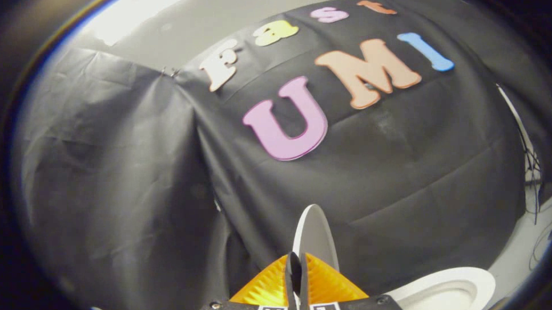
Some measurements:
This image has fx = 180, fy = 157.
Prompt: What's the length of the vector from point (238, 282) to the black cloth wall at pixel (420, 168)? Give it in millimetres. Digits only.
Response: 677

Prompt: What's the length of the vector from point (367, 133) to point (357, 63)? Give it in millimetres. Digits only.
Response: 329

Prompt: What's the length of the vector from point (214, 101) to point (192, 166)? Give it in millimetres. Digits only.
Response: 417

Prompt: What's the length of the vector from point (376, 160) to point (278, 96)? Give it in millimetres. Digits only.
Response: 445

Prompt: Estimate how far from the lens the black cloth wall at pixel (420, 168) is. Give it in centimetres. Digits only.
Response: 41.4

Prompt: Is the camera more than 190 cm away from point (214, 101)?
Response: No.

